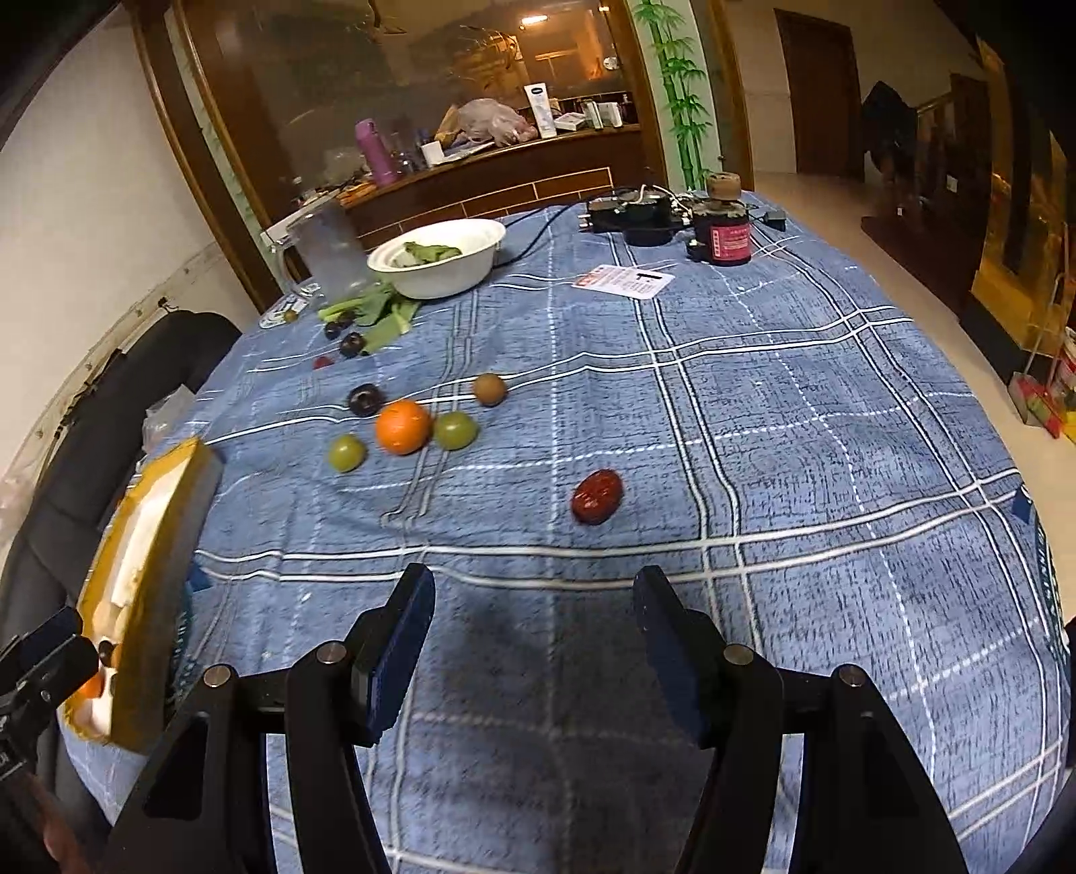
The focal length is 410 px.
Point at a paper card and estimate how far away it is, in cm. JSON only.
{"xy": [624, 280], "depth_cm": 34.6}
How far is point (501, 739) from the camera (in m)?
0.14
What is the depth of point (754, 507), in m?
0.17
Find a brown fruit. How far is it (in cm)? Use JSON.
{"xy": [489, 388], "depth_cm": 26.4}
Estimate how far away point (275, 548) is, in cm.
23.5
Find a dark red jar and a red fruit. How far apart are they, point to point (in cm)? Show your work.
Dark red jar: at (725, 236), depth ≈ 30.9 cm
Red fruit: at (596, 496), depth ≈ 18.5 cm
Gap across the image ≈ 27.1 cm
Depth gap = 30.9 - 18.5 = 12.4 cm
Straight-line distance = sqrt(gap across the image^2 + depth gap^2) = sqrt(27.1^2 + 12.4^2) = 29.8 cm
